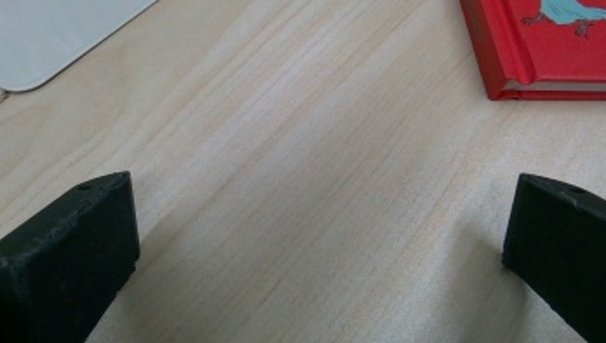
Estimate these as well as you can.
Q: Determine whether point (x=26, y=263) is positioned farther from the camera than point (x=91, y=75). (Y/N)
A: N
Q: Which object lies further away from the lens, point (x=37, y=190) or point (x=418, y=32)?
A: point (x=418, y=32)
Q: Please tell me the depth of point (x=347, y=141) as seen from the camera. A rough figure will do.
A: 0.11 m
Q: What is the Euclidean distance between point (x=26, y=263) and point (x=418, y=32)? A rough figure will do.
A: 0.13 m
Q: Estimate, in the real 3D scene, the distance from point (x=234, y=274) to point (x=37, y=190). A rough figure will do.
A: 0.06 m
